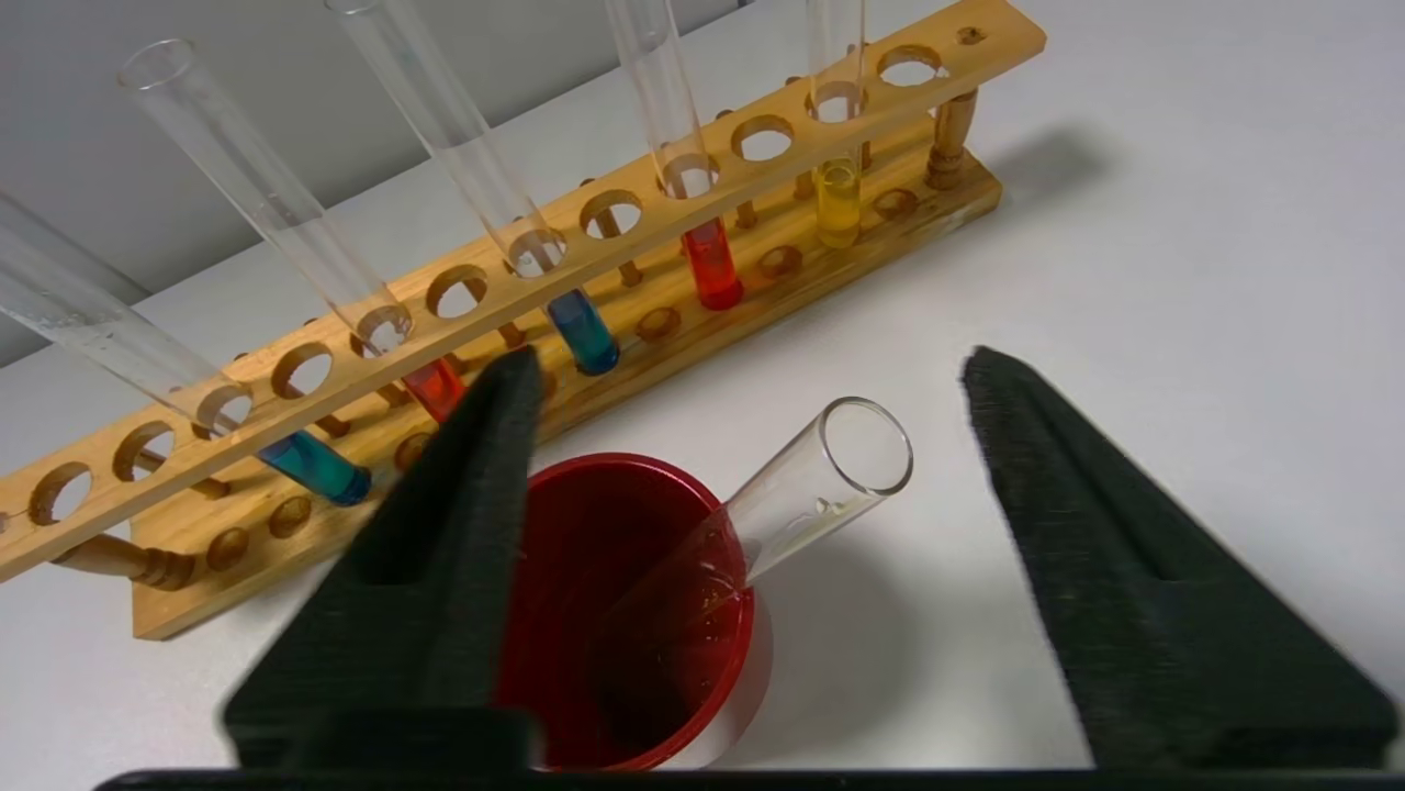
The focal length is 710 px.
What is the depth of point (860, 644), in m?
0.249
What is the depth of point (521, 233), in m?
0.229
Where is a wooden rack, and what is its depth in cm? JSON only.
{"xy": [212, 509], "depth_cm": 31.4}
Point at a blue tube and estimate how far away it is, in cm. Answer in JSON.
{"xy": [300, 454], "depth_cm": 26.9}
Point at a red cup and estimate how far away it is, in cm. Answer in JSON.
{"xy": [617, 507], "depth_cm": 21.3}
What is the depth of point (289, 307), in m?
0.390
